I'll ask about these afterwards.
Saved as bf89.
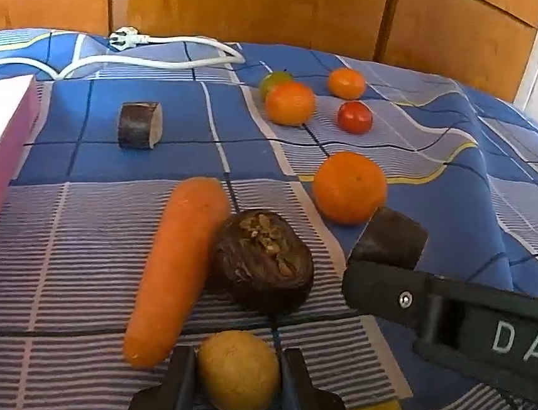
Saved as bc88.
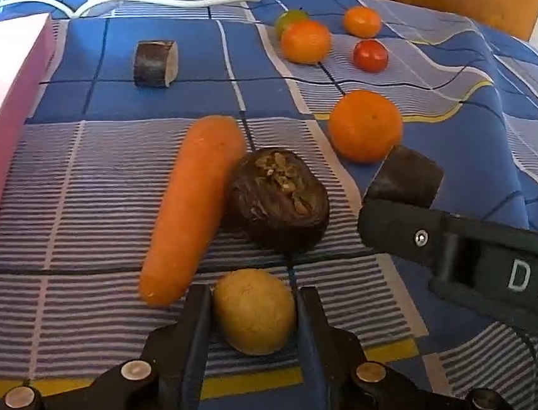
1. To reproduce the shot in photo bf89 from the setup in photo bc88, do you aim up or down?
up
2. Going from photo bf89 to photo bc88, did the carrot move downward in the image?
no
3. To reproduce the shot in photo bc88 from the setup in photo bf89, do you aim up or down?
down
